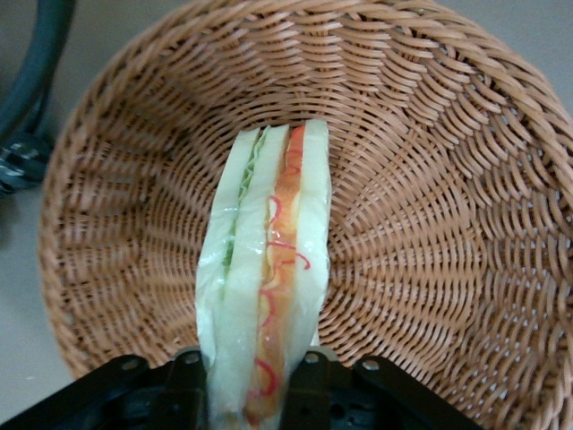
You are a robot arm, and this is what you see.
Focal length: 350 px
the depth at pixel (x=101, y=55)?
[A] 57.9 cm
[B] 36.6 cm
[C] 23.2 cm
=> [C] 23.2 cm
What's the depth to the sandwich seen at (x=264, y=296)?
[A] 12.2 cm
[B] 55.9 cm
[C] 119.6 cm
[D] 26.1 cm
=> [A] 12.2 cm
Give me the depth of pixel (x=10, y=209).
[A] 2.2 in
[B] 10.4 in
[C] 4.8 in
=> [B] 10.4 in
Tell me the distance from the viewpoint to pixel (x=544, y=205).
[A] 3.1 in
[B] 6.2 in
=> [B] 6.2 in
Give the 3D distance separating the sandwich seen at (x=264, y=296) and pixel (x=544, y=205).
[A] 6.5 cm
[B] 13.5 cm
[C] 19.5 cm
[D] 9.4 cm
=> [B] 13.5 cm
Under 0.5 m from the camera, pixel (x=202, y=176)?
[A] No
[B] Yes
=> [B] Yes
